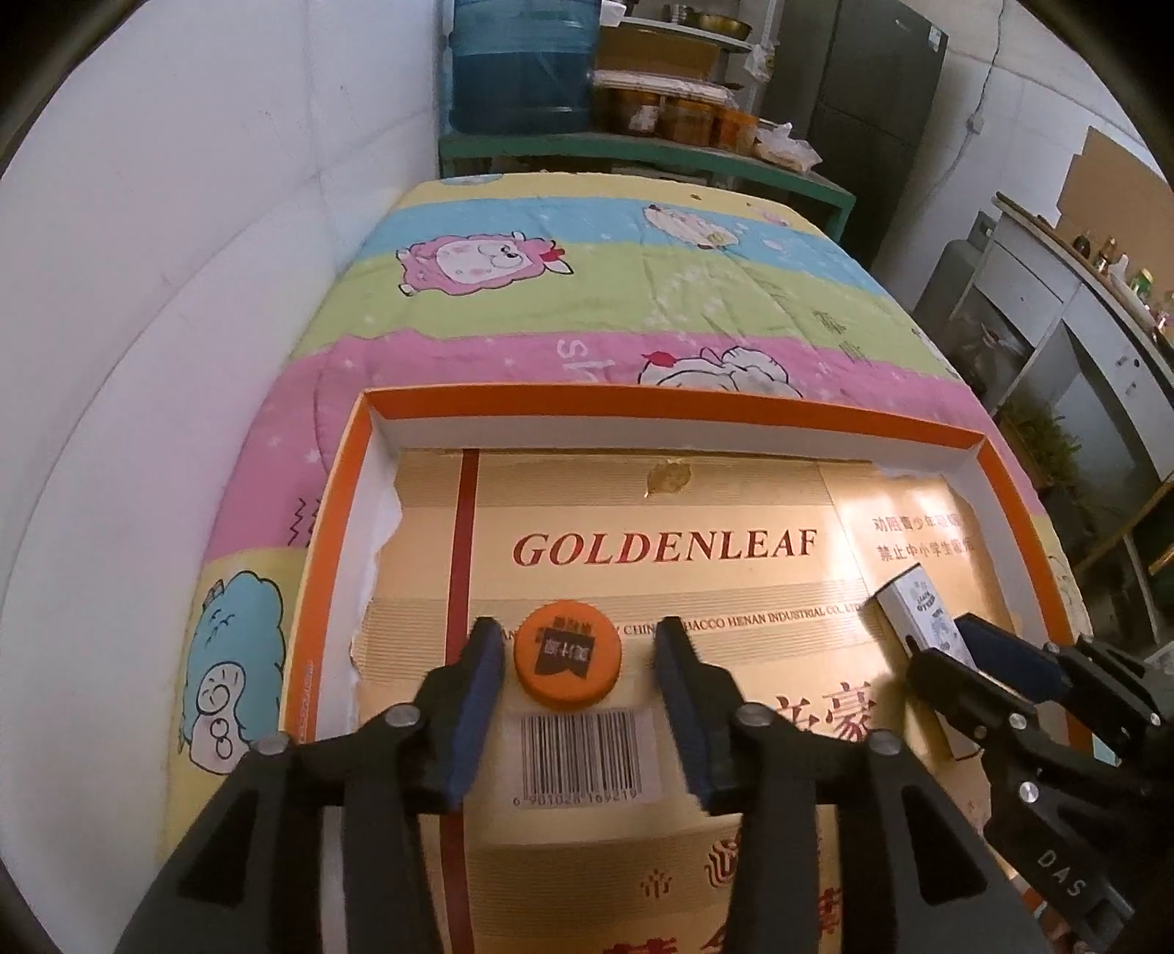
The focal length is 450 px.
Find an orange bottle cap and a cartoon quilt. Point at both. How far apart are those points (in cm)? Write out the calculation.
Orange bottle cap: pixel (569, 650), depth ≈ 11.1 cm
Cartoon quilt: pixel (536, 276), depth ≈ 25.6 cm
Gap in the image plane ≈ 18.5 cm
Depth gap = 25.6 - 11.1 = 14.5 cm
Straight-line distance = sqrt(gap in the image plane^2 + depth gap^2) = sqrt(18.5^2 + 14.5^2) = 23.5 cm
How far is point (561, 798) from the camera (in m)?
0.100
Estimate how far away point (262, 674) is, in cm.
11.4
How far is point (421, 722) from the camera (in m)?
0.075
